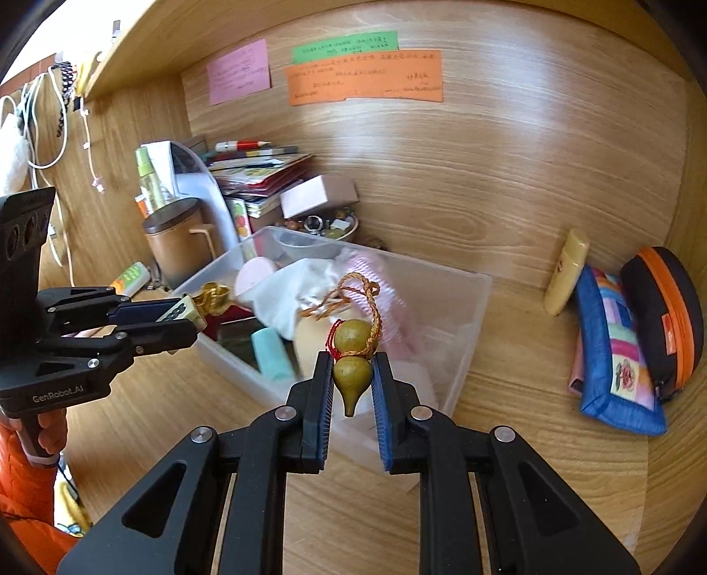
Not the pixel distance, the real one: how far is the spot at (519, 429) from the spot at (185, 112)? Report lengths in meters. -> 0.685 m
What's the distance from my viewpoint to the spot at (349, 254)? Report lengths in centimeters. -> 18.5 cm
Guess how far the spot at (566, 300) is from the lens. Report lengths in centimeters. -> 23.6 cm
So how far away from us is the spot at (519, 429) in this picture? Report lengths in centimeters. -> 17.2 cm
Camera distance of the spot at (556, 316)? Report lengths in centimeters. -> 25.8 cm
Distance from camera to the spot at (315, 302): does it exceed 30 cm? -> no
